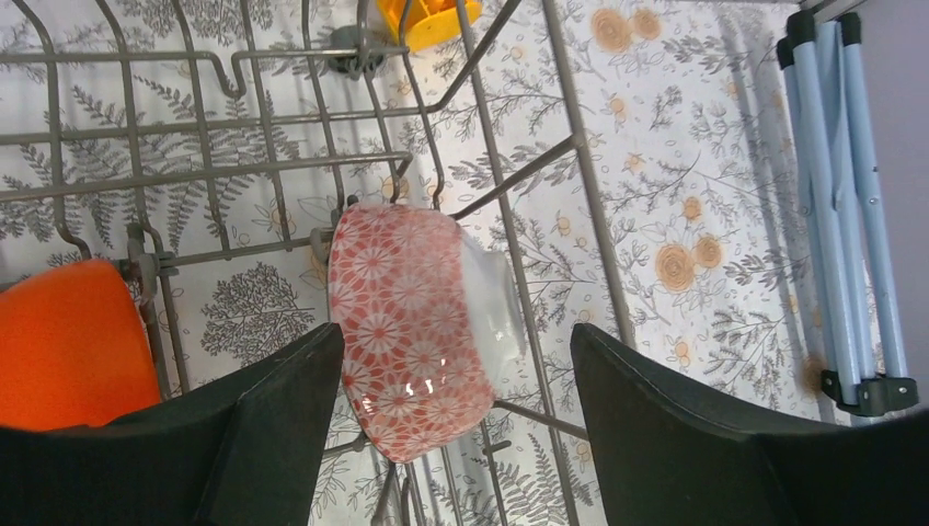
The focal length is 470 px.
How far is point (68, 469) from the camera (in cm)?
4.8
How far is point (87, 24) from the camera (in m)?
0.26
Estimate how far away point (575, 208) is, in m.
0.35
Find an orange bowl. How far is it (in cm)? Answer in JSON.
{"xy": [79, 378], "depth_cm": 14.5}
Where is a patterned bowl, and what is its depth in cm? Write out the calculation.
Pixel: (424, 309)
Opposite edges: (405, 206), (449, 441)
Size in the image = √((449 − 405)² + (441 − 206)²) = 239 px
True size ≈ 9.2 cm
Distance = focal length × true size ÷ size in the image = 470 × 9.2 ÷ 239 = 18.1 cm
